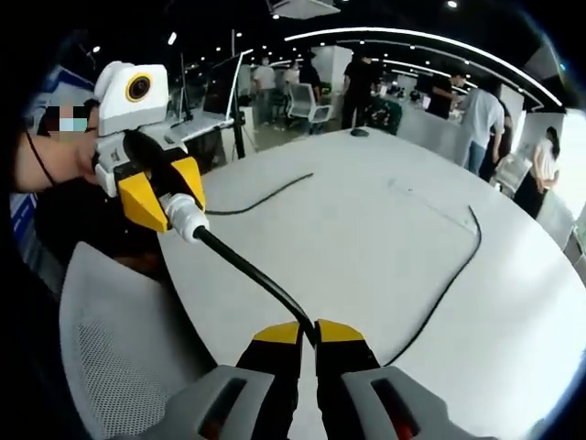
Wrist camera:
[request] What's farther from the viewpoint: the point at x=253, y=293 or the gland @ x=187, y=218?
A: the point at x=253, y=293 B: the gland @ x=187, y=218
[reply] A
[request] Please determine how far apart the point at x=395, y=319 and the gland @ x=187, y=218 are.
A: 282 mm B: 153 mm C: 83 mm D: 45 mm
[reply] A
[request] How much further from the lens than the point at x=395, y=319 is the point at x=256, y=108?
A: 3273 mm B: 1721 mm
[reply] A
[request] Which is farther out, the point at x=396, y=112 or the point at x=222, y=269?
A: the point at x=396, y=112 B: the point at x=222, y=269
[reply] A
